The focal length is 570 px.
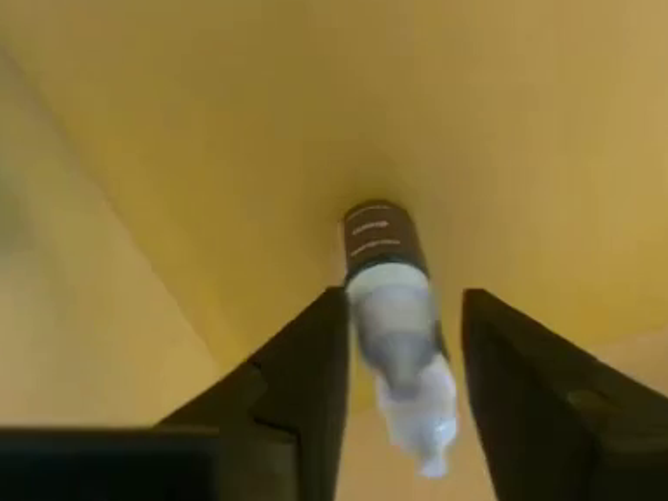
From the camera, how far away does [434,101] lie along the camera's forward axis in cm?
11.6

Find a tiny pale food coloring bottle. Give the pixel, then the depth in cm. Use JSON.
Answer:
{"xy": [402, 359], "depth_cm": 9.5}

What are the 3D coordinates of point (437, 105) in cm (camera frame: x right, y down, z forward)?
(2.2, -3.1, 11.7)

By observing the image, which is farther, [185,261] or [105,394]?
[105,394]

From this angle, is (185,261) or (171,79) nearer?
(171,79)

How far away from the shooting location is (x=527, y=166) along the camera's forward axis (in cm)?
12.6

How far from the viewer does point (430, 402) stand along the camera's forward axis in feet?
0.32

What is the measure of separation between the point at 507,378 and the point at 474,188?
0.189ft

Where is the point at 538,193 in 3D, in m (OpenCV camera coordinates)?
(0.048, -0.013, 0.131)

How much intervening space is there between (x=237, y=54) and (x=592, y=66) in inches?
2.86

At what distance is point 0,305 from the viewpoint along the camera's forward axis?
14.2 centimetres

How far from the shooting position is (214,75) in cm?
11.1

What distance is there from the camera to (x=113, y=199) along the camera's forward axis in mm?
127

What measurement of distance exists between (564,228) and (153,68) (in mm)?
101

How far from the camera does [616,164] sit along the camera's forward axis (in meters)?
0.13

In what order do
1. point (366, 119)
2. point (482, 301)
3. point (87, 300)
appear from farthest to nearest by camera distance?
point (87, 300) > point (366, 119) > point (482, 301)

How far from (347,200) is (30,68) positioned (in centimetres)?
6.9

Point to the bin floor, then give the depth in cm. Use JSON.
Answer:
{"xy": [376, 75], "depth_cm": 11.3}

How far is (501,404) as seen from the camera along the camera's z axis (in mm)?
86
